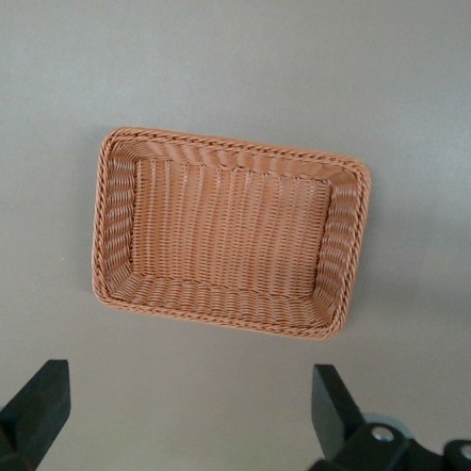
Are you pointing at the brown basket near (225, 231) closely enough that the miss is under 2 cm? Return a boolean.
false
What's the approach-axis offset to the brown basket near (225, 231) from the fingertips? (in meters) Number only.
0.433
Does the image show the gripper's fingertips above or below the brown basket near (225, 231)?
below
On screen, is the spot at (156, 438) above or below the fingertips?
below
